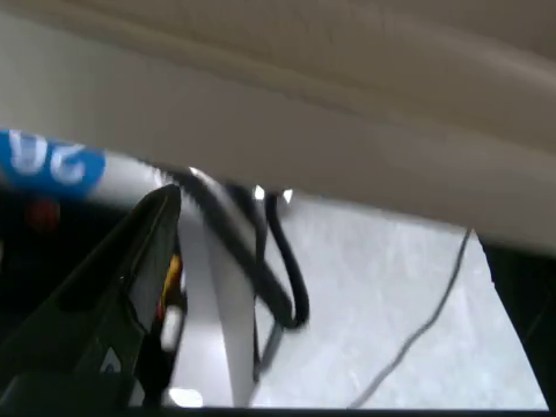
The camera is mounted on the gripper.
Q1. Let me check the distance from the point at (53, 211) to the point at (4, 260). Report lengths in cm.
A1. 6.1

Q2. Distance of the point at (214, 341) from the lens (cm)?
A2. 44.6

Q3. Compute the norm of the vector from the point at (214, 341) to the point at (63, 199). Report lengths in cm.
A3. 22.1

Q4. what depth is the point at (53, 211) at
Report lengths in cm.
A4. 39.4

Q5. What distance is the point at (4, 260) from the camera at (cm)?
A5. 37.4

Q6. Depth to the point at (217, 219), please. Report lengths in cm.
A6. 38.5

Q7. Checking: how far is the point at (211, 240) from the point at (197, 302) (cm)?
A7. 7.9

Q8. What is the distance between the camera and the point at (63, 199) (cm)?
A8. 39.2

